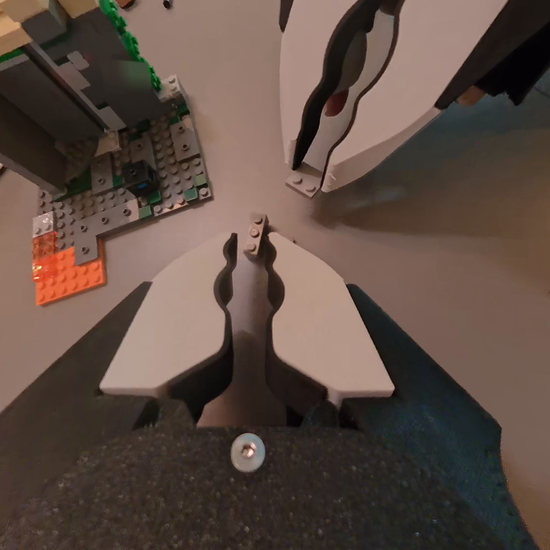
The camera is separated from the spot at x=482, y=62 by 3.4 inches.
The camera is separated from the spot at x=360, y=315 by 3.4 inches.
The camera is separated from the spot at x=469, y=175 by 6.2 inches.
